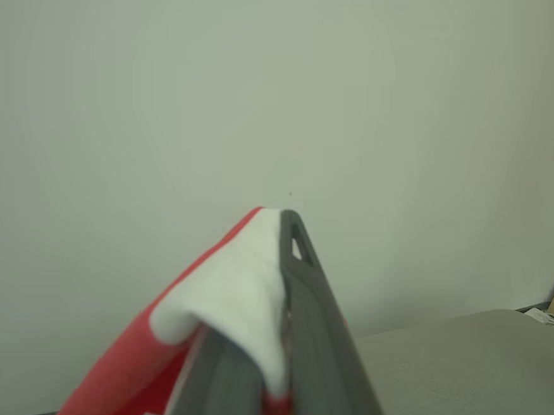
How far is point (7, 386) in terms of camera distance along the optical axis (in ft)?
2.002

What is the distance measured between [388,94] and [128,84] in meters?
0.450

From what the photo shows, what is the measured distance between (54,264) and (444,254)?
0.874 meters

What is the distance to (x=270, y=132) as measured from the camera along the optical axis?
581 mm

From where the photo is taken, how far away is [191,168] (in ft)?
1.865

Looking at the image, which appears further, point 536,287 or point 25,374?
point 536,287

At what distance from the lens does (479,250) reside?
2.707 feet

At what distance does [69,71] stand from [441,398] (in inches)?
28.44

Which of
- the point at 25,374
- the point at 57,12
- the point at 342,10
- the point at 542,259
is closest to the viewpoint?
the point at 57,12

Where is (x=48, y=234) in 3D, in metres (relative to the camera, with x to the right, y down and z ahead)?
(-0.408, 0.048, 0.542)

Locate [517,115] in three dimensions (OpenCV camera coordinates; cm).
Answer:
(51.4, -19.5, 70.2)

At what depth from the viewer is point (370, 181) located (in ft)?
2.201

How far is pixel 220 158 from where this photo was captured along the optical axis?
0.576 metres

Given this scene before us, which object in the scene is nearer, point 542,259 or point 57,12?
point 57,12

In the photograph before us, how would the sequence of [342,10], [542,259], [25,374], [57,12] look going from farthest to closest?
[542,259] → [25,374] → [342,10] → [57,12]

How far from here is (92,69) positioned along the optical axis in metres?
0.476

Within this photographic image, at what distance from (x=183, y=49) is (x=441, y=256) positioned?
0.734 meters

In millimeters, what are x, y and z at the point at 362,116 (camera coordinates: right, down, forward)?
(161, -169, 614)

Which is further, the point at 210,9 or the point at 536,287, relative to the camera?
the point at 536,287

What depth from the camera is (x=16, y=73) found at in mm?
451

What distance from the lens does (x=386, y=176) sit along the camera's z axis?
0.675 m

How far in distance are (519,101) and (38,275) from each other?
1.028m

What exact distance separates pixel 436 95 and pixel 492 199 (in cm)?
32.0
